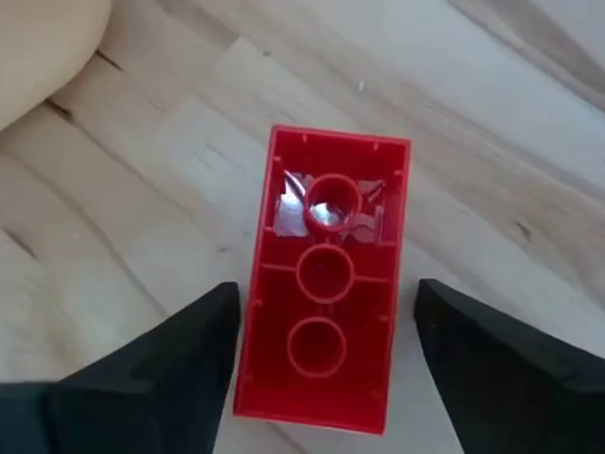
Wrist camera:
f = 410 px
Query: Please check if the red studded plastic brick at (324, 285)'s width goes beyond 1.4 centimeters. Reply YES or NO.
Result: YES
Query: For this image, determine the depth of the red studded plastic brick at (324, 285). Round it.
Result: I'd say 9 centimeters.
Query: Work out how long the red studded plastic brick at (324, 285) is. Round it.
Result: Around 6 centimeters long.
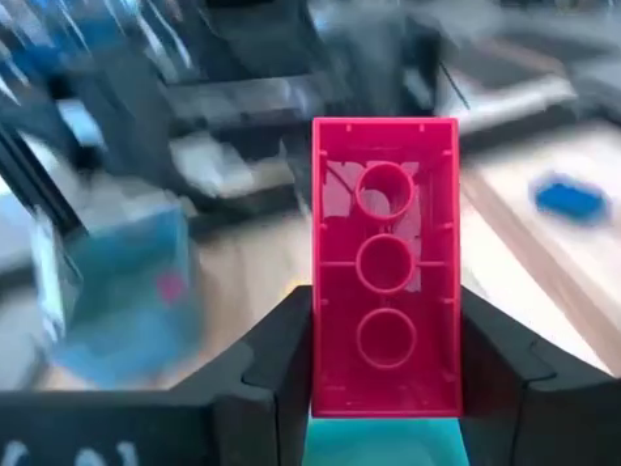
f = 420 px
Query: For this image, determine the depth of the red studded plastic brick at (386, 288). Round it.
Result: I'd say 10 centimeters.
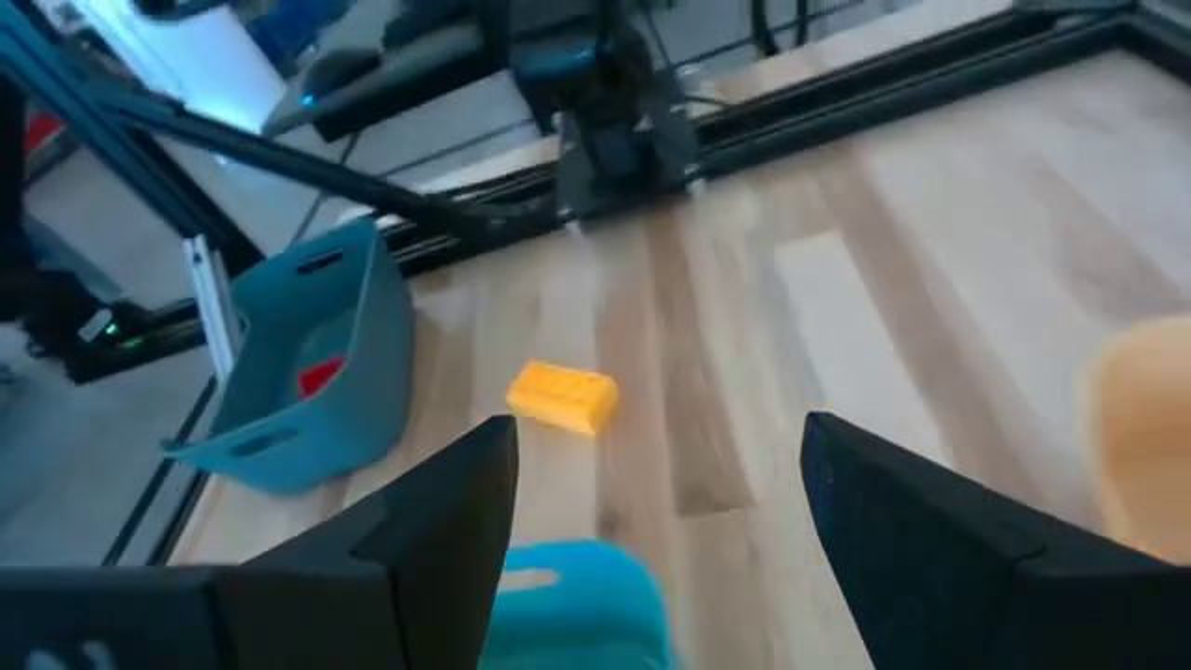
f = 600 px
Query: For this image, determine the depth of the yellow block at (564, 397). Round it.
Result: I'd say 36 centimeters.
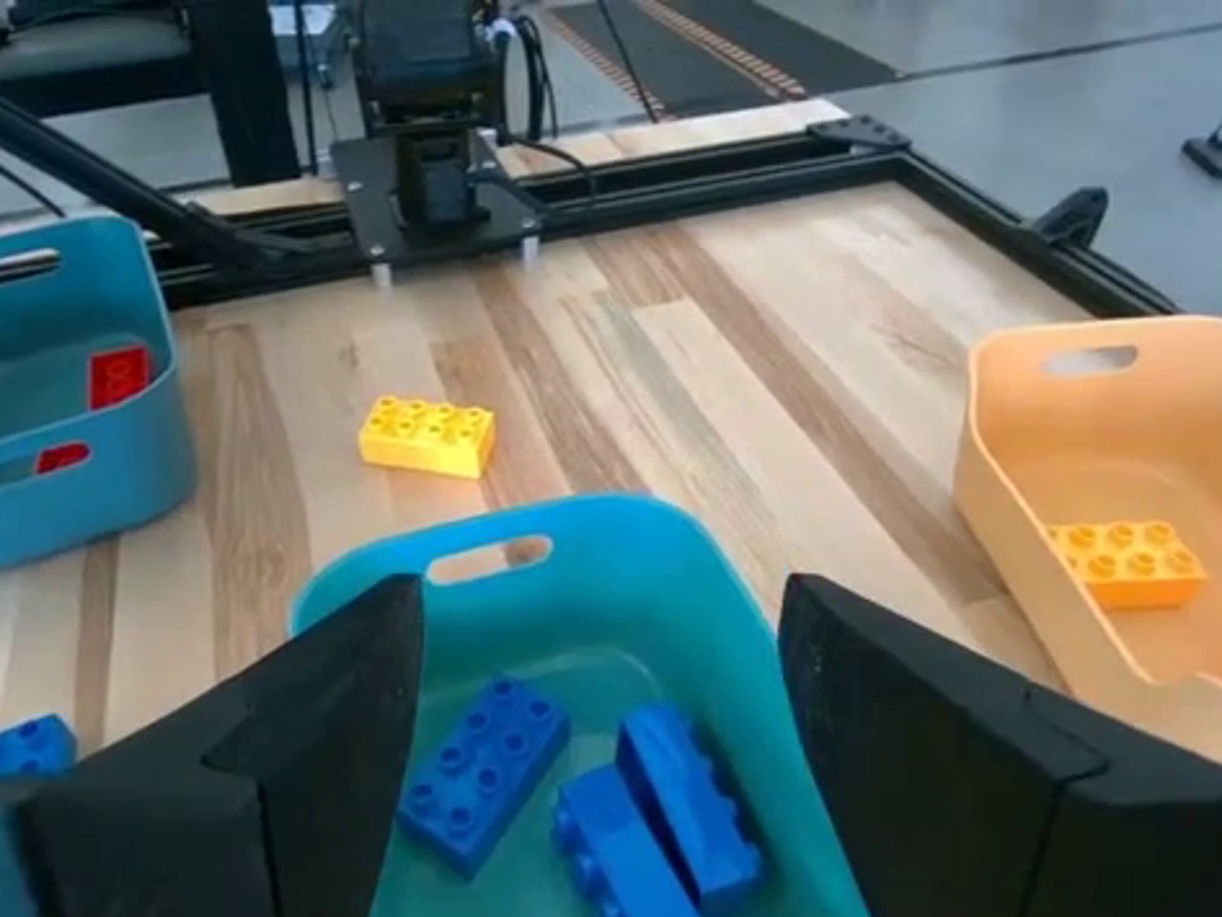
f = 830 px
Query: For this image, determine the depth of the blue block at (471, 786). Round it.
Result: I'd say 28 centimeters.
